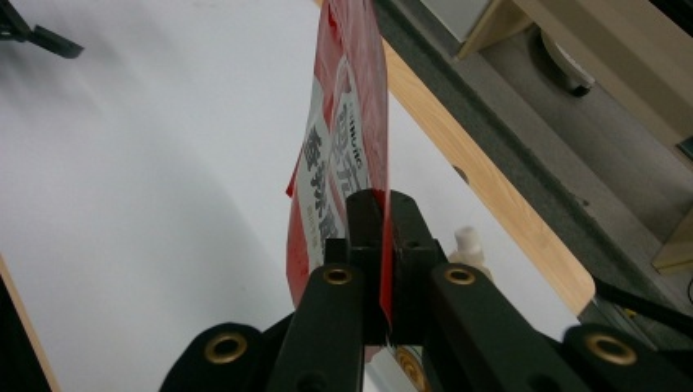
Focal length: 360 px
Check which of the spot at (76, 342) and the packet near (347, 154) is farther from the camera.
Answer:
the spot at (76, 342)
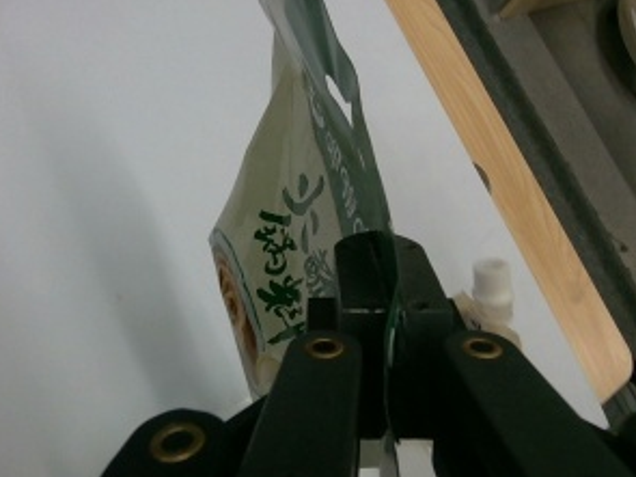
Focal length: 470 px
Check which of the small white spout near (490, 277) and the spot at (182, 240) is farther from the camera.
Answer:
the spot at (182, 240)
